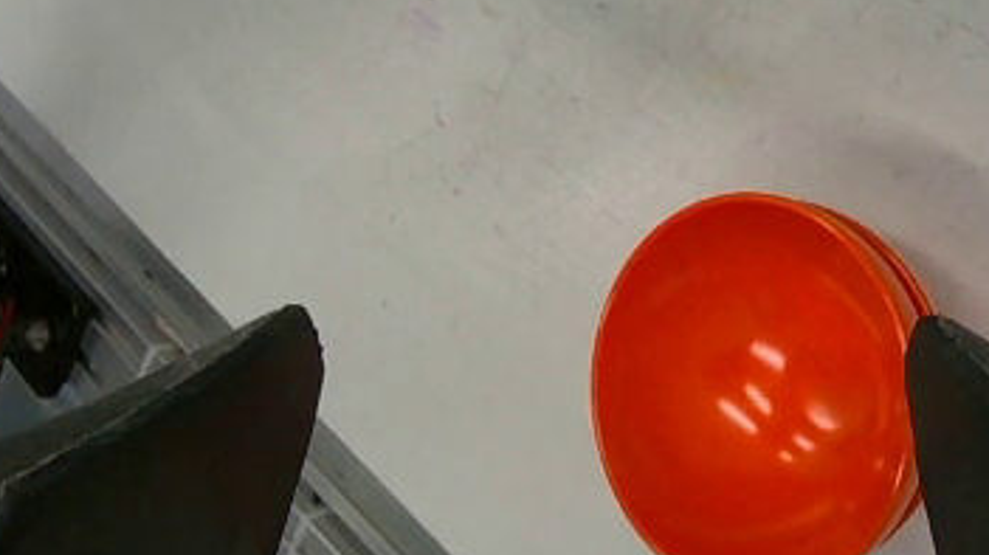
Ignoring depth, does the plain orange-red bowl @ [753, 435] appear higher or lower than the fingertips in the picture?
lower
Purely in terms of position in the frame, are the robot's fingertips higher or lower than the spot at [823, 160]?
lower
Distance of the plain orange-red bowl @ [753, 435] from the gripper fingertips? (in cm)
19
